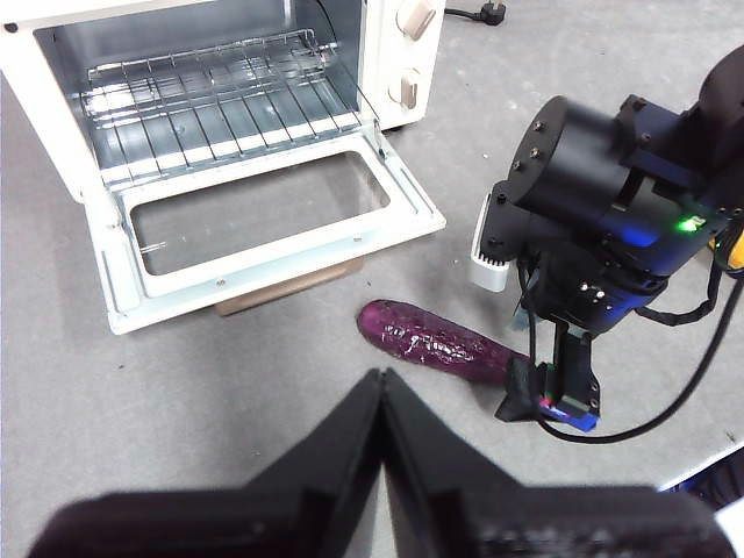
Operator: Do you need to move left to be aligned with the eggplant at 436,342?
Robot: Nope.
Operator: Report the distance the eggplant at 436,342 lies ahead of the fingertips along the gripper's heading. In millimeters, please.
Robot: 286 mm.
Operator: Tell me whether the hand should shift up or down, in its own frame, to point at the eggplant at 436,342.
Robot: Down.
